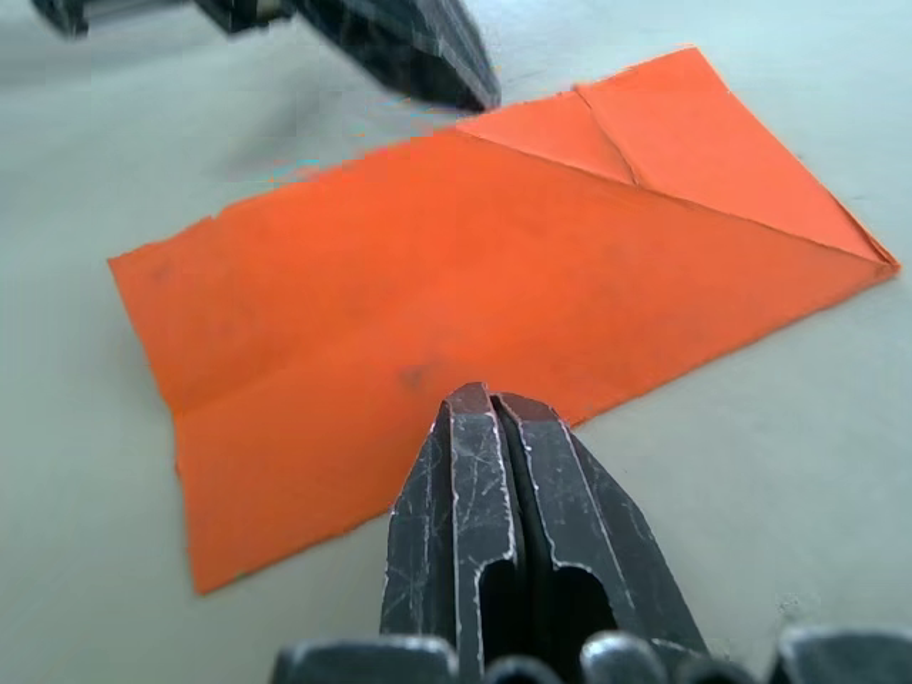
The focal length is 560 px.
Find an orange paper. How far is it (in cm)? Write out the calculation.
Pixel: (572, 248)
Endpoints: (174, 420), (781, 145)
Size in pixels = sqrt((781 - 174)^2 + (420 - 145)^2) = 666 px
Actual size ≈ 15.5 cm
Distance = focal length * actual size / size in pixels = 560 * 15.5 / 666 = 13.0 cm
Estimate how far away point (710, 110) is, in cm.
14.7
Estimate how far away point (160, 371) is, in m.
0.115
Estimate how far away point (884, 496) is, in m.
0.093
